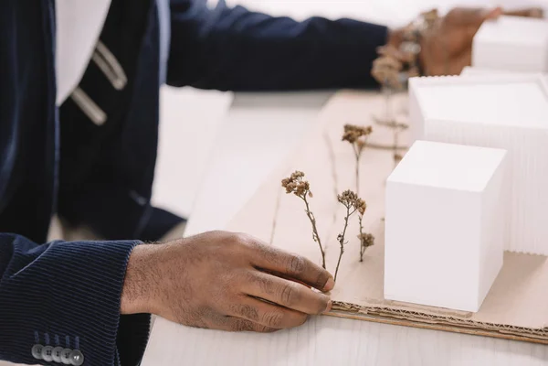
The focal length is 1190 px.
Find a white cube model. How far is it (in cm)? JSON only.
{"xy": [445, 225], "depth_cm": 96.0}
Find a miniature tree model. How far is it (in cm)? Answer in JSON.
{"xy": [303, 195], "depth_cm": 108.8}
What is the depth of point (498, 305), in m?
0.987
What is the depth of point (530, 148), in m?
1.035
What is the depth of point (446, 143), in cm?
105.5
